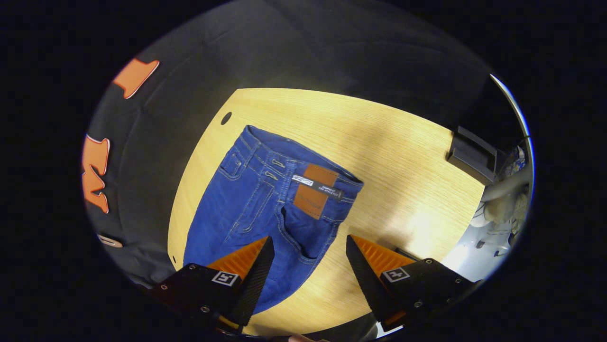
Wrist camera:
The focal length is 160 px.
Q: Please compare the table @ (402, 166) and pixel (324, 84) and say which is nearer to the camera.
A: The table @ (402, 166).
Q: I want to know how far the table @ (402, 166) is from pixel (181, 175). In millimeters, please.
A: 724 mm.
Q: Can you tell if pixel (396, 100) is closer to the camera than pixel (347, 227)?
A: Nope.
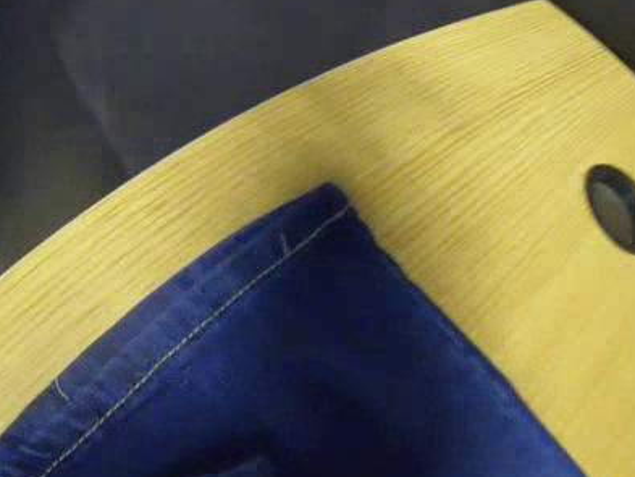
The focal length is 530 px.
Q: Please compare the jeans @ (335, 422) and the cuffs @ (31, 458) and say which is nearer to the camera.
A: The cuffs.
Q: I want to know how far the jeans @ (335, 422) is from the cuffs @ (31, 458). In millimeters, please.
A: 98 mm.
Q: Can you tell if pixel (146, 89) is closer to the camera than pixel (155, 424)?
A: Nope.
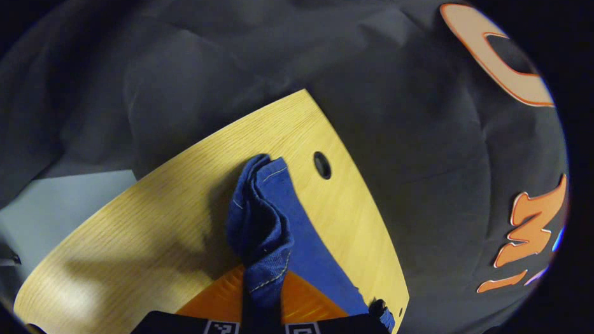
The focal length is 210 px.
Q: Please compare pixel (200, 147) and pixel (249, 111) and say which is nearer to the camera.
A: Pixel (200, 147).
Q: I want to know how far pixel (329, 179) is from pixel (419, 84). In millimeters, please.
A: 289 mm.
Q: Can you tell if pixel (329, 179) is closer to the camera than pixel (176, 299)?
A: Nope.
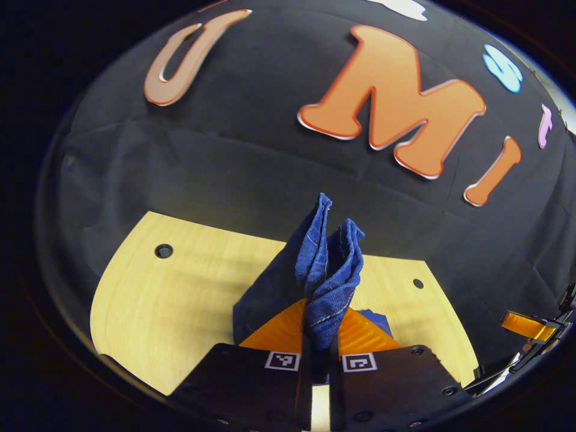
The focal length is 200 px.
Q: Please compare the jeans @ (325, 270) and pixel (404, 179) and say which is nearer to the camera.
A: The jeans @ (325, 270).
Q: I want to know how far pixel (326, 141) is from pixel (455, 168). In millimeters, please.
A: 356 mm.
Q: Can you tell if pixel (455, 168) is closer to the camera than pixel (448, 94)?
A: Nope.
